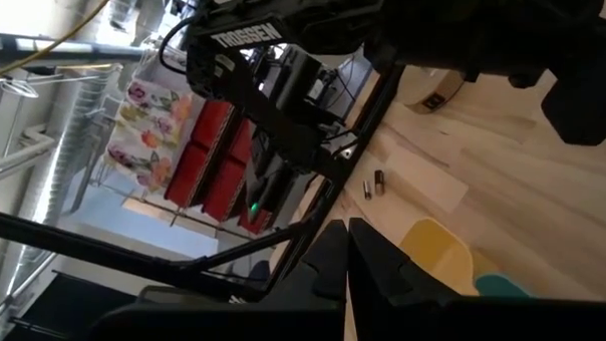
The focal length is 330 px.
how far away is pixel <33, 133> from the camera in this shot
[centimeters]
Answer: 364.7 centimeters
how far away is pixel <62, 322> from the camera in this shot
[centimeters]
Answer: 223.5 centimeters
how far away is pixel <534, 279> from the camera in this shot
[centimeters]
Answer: 28.2 centimeters
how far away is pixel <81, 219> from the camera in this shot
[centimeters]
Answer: 405.6 centimeters
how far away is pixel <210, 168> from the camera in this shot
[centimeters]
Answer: 268.5 centimeters
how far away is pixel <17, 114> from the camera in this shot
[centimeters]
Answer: 342.2 centimeters
